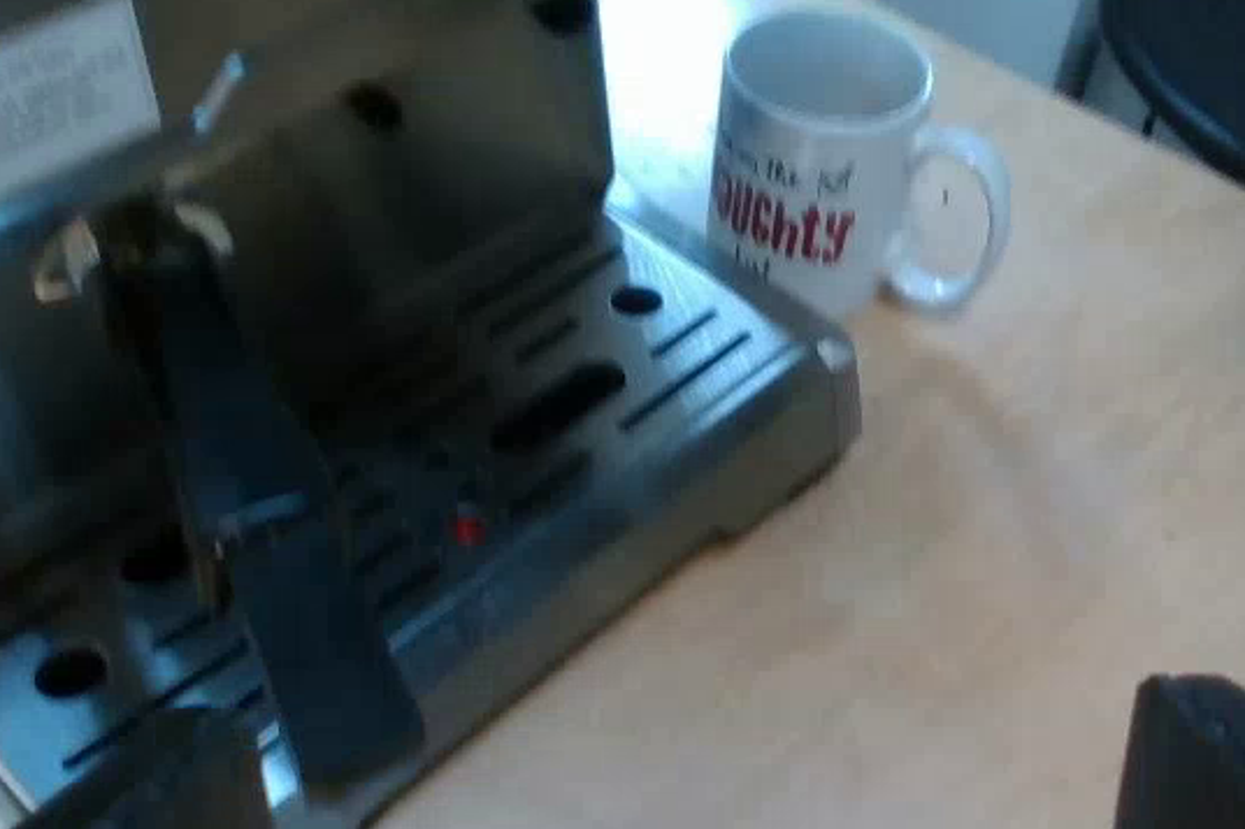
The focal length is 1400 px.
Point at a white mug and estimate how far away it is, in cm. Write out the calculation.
Pixel: (828, 135)
Endpoints: (717, 153), (1006, 183)
Apparent size = sqrt((1006 - 717)**2 + (183 - 153)**2) = 291 px
Real size ~ 10.9 cm
Depth = focal length * real size / apparent size = 1400 * 10.9 / 291 = 52.4 cm
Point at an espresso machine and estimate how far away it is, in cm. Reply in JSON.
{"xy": [317, 400], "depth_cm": 45.6}
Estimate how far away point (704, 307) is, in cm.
49.5
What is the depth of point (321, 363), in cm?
46.6
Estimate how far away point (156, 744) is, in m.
0.106
